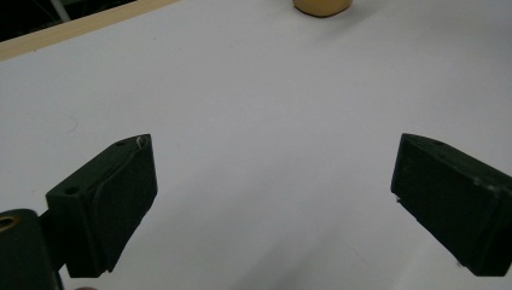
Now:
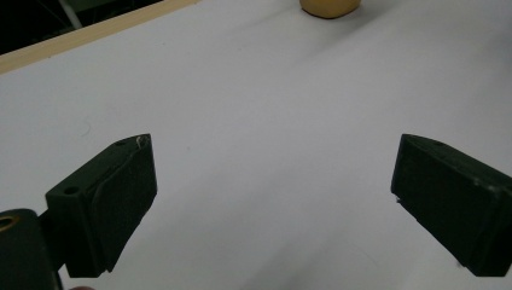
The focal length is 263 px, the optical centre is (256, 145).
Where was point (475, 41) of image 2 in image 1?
[463, 42]
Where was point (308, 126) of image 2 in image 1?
[299, 123]
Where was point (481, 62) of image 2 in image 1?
[468, 62]
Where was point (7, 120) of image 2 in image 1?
out of view
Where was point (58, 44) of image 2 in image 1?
[44, 37]
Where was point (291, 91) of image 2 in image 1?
[283, 88]
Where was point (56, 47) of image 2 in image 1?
[42, 40]
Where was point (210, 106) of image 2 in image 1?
[201, 103]
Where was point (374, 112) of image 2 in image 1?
[365, 111]
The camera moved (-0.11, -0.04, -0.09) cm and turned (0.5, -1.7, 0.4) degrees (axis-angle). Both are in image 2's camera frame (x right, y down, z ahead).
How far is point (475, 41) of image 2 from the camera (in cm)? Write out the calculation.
Match in image 1: (463, 42)
Lens distortion: small
Corrected for the turn = (463, 42) rotated by (-0.5, 1.7, -0.4) degrees = (474, 41)
Disparity in x = 474 - 475 = -1 px, too small to triangulate
Depth by eye ≈ 28.4 cm
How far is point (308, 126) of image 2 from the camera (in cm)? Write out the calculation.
Match in image 1: (299, 123)
Lens distortion: small
Corrected for the turn = (299, 123) rotated by (-0.5, 1.7, -0.4) degrees = (307, 125)
Disparity in x = 307 - 308 = -1 px, too small to triangulate
Depth by eye ≈ 21.2 cm
